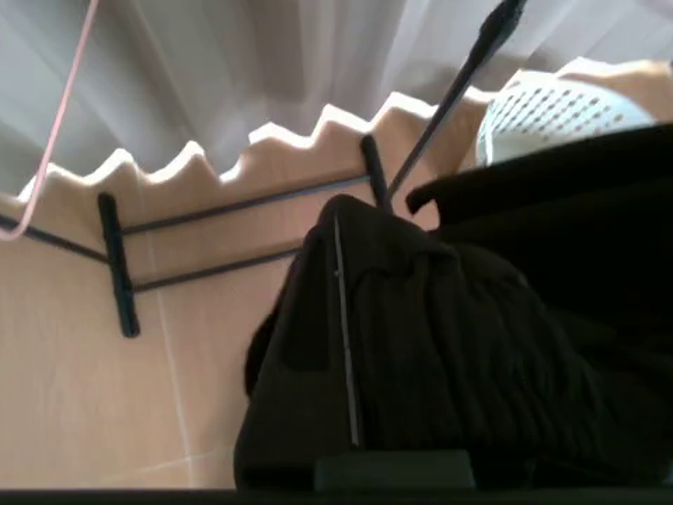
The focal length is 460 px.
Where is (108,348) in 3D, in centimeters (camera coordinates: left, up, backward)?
(61.3, -25.8, -120.5)

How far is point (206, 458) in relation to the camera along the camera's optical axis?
3.873 ft

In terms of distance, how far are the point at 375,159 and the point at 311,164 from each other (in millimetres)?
182

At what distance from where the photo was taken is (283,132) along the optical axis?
132.1 cm

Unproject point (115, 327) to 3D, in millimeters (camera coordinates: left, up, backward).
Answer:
(598, -202, -1214)

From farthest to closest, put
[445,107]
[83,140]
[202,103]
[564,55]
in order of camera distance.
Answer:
[564,55], [83,140], [202,103], [445,107]

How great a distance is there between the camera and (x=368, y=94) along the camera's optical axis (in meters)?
1.169

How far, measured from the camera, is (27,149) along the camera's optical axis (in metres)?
1.068

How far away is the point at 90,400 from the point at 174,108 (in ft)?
2.590

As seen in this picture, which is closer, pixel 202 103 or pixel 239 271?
pixel 202 103

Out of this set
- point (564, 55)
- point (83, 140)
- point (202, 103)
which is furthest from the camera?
point (564, 55)

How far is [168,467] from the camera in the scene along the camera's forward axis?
1.170 metres

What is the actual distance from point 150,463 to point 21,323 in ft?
1.685

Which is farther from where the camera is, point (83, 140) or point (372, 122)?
point (372, 122)

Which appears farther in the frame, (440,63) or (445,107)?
(440,63)

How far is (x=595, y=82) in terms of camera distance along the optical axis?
1446 mm

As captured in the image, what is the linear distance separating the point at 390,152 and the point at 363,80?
0.923 feet

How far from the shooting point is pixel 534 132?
4.232 feet

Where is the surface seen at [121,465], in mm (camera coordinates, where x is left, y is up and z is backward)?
(560, -553, -1163)

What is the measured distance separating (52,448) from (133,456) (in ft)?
0.698

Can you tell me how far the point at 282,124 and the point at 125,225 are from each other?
52.1cm

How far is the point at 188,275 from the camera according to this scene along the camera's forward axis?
1.237 m

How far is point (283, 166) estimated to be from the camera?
1320mm
